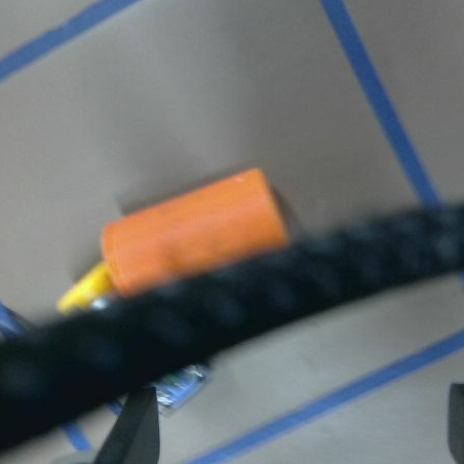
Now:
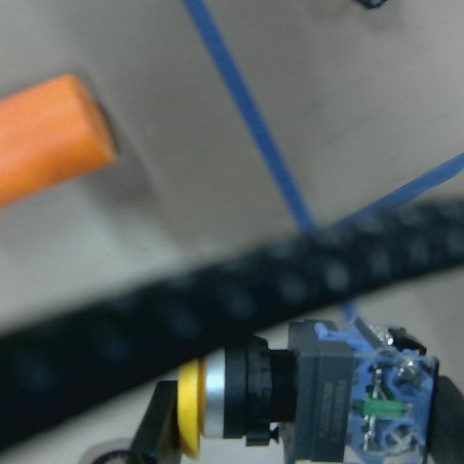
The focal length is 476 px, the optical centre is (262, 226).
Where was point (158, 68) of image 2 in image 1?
[330, 145]
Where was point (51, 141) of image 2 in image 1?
[240, 229]
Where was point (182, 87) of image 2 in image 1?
[353, 164]
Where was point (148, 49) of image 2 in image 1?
[321, 128]
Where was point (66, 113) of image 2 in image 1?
[255, 202]
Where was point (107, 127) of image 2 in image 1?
[277, 203]
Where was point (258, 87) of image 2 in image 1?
[431, 163]
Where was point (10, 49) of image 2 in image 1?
[192, 130]
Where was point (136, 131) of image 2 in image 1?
[304, 208]
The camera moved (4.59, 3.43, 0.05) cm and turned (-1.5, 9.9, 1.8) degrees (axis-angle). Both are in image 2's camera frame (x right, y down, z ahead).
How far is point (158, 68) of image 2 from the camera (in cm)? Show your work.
In image 1: (330, 145)
Lens distortion: small
Without the rotation = (330, 145) rotated by (1.5, -9.9, -1.8) degrees = (245, 132)
Parallax in x = 245 - 158 = 87 px
Pixels from centre = 245 - 262 = -17 px
Depth = (focal length × move right - pixels from centre × move ahead) / parallax = (476 × 4.59 - (-17) × 0.05) / 87 = (2184.84 - (-0.85)) / 87 = 2185.69 / 87 = 25.1 cm
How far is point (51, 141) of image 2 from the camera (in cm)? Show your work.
In image 1: (240, 229)
Lens distortion: small
Without the rotation = (240, 229) rotated by (1.5, -9.9, -1.8) degrees = (156, 218)
Parallax in x = 156 - 51 = 105 px
Pixels from centre = 156 - 262 = -106 px
Depth = (focal length × move right - pixels from centre × move ahead) / parallax = (476 × 4.59 - (-106) × 0.05) / 105 = (2184.84 - (-5.3)) / 105 = 2190.14 / 105 = 20.9 cm
